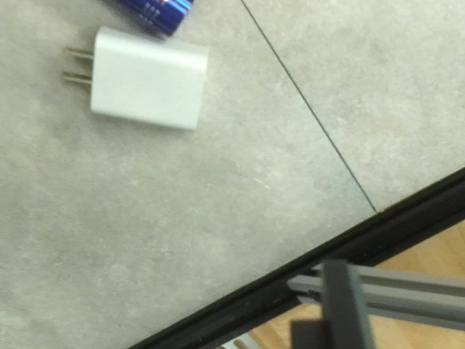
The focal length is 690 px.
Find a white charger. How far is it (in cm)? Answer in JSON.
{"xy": [145, 80], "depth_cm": 32.5}
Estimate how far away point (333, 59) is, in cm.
35.2
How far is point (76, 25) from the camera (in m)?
0.333
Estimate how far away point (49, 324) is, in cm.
43.4
